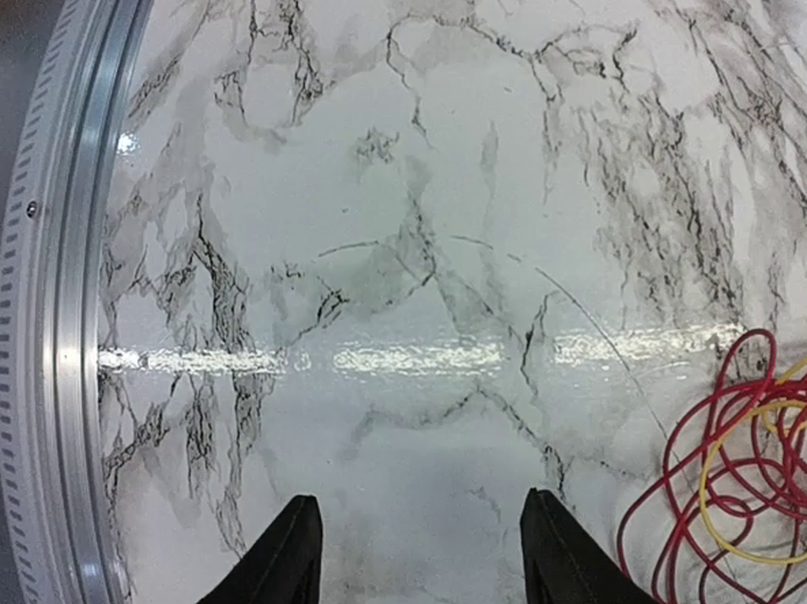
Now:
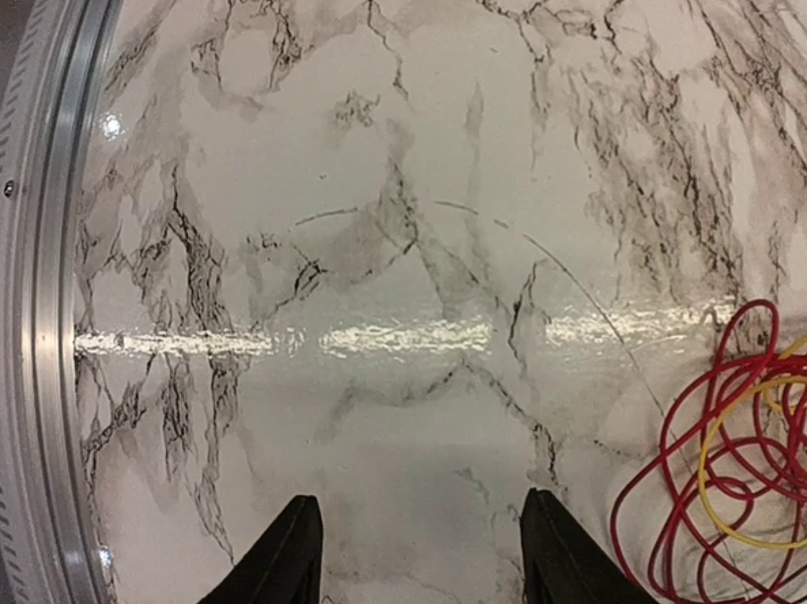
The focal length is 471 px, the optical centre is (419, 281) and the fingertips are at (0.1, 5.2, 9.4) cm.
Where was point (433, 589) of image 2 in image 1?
[446, 602]
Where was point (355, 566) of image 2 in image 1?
[372, 581]
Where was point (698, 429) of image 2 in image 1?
[700, 451]
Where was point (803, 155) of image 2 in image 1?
[802, 187]
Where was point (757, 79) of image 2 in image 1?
[758, 114]
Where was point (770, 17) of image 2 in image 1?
[772, 51]
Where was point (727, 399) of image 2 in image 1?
[727, 423]
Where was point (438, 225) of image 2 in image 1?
[455, 258]
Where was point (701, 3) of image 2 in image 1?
[705, 40]
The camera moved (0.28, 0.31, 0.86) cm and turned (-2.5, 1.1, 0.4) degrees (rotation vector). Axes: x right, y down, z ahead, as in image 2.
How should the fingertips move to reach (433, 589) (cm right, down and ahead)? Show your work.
Same point in image 1: (446, 602)
Lens distortion: too large to triangulate
Depth by eye ≈ 13.3 cm
Right of the camera ≈ 0.5 cm
Down from the camera ≈ 10.2 cm
Offset = (right, down, depth) - fingertips = (0.5, 10.2, 13.3) - (0.1, 5.2, 9.4) = (0.4, 5.0, 3.9) cm
Is that point where the fingertips would close? no
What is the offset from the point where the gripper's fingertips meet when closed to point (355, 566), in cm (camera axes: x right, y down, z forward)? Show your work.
Same point in image 1: (372, 581)
Lens distortion: too large to triangulate
Depth by eye ≈ 13.9 cm
Right of the camera ≈ -2.2 cm
Down from the camera ≈ 9.7 cm
Offset = (right, down, depth) - fingertips = (-2.2, 9.7, 13.9) - (0.1, 5.2, 9.4) = (-2.3, 4.5, 4.5) cm
Is that point where the fingertips would close? no
